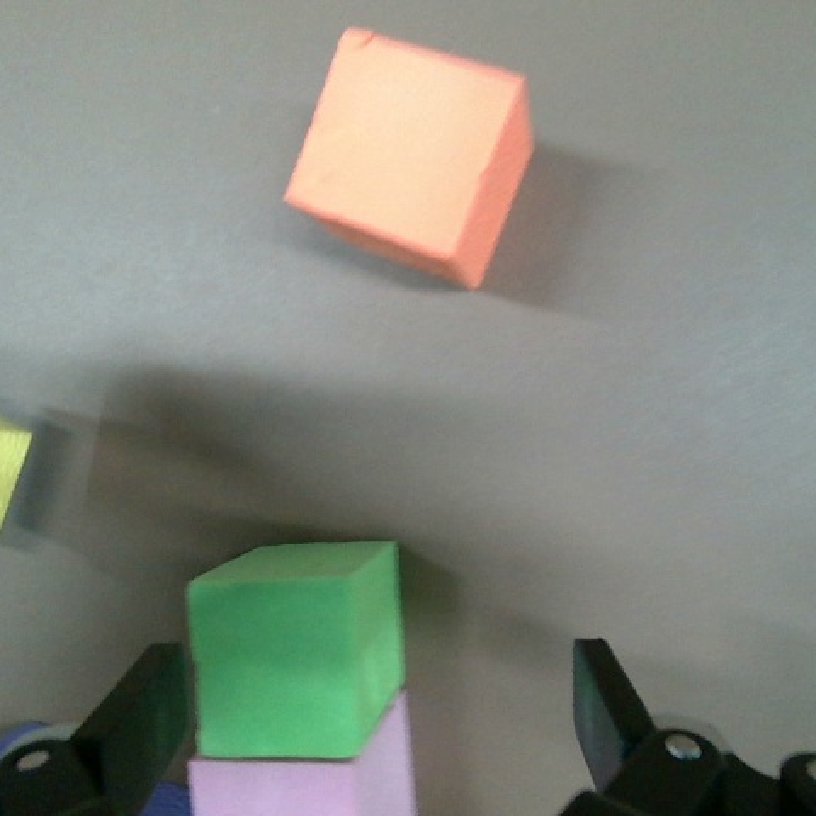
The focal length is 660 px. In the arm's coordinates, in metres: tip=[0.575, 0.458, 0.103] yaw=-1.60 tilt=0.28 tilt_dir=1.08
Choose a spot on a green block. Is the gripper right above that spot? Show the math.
Green block: at (293, 646)
Spot straight below the gripper: (459, 561)
Gap right in the picture: about -0.040 m
Gap up in the picture: about -0.014 m
Picture right, in the arm's axes = (cos(yaw), sin(yaw)) = (cos(-1.60), sin(-1.60)) = (-0.029, -1.000)
Picture up, in the arm's axes = (-sin(yaw), cos(yaw)) = (1.000, -0.029)
Move = gap right * picture right + gap up * picture up = -0.040 * (-0.029, -1.000) + (-0.014) * (1.000, -0.029) = (-0.013, 0.040) m
Target = tip + move = (0.575, 0.458) + (-0.013, 0.040) = (0.562, 0.498) m
Distance to move = sqrt((-0.013)^2 + 0.040^2) = 0.042 m
Lined up (within 0.02 m)? 0.042 >= 0.02, so no
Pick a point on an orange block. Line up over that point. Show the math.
Orange block: at (412, 153)
Spot straight below the gripper: (459, 561)
Gap right in the picture: about -0.001 m
Gap up in the picture: about 0.140 m
Picture right, in the arm's axes = (cos(yaw), sin(yaw)) = (cos(-1.60), sin(-1.60)) = (-0.029, -1.000)
Picture up, in the arm's axes = (-sin(yaw), cos(yaw)) = (1.000, -0.029)
Move = gap right * picture right + gap up * picture up = -0.001 * (-0.029, -1.000) + 0.140 * (1.000, -0.029) = (0.140, -0.003) m
Target = tip + move = (0.575, 0.458) + (0.140, -0.003) = (0.715, 0.455) m
Distance to move = sqrt(0.140^2 + (-0.003)^2) = 0.140 m
Already lined up (within 0.02 m)? 0.140 >= 0.02, so no
